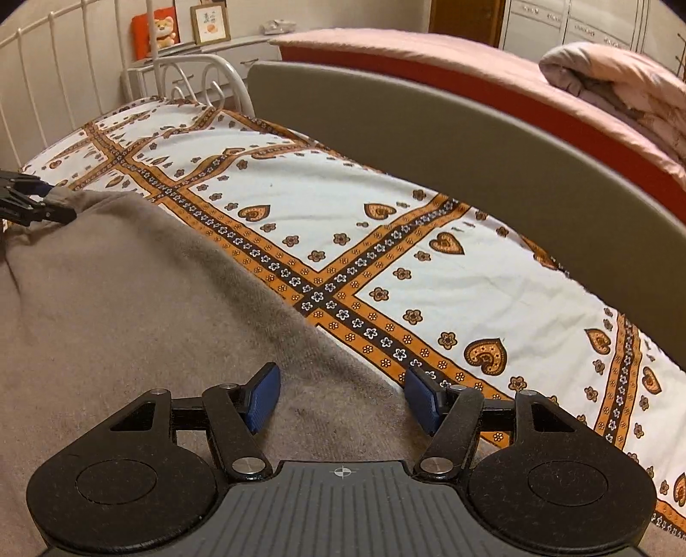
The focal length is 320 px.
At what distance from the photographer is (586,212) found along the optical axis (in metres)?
0.527

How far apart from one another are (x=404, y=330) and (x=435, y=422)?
0.084m

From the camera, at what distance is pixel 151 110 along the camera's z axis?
0.465 metres

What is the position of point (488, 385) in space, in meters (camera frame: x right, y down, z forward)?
(0.075, 0.046, 0.150)

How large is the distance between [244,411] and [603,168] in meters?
0.747

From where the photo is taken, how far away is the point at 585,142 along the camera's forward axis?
0.485 m

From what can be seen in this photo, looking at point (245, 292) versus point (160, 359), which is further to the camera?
point (245, 292)

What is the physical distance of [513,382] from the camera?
15.0cm

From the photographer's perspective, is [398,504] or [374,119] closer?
[398,504]

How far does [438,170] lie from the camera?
732 mm

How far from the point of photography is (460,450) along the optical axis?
6.1cm

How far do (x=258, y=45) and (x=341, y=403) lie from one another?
88.24 inches

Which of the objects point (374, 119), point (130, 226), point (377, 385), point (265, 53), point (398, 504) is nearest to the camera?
point (398, 504)

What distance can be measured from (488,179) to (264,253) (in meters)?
0.643

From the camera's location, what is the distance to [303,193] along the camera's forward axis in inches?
10.02

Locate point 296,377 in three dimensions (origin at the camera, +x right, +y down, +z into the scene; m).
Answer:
(-0.022, 0.037, 0.143)

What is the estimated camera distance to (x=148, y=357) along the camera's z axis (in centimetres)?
14.6

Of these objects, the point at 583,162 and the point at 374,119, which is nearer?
the point at 583,162

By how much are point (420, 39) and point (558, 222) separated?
959mm

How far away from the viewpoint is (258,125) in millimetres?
384

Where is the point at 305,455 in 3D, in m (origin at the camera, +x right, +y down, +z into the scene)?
(-0.015, 0.062, 0.114)

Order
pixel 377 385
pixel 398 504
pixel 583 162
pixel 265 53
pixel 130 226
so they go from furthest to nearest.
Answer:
pixel 265 53
pixel 583 162
pixel 130 226
pixel 377 385
pixel 398 504

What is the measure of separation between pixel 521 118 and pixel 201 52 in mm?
1737
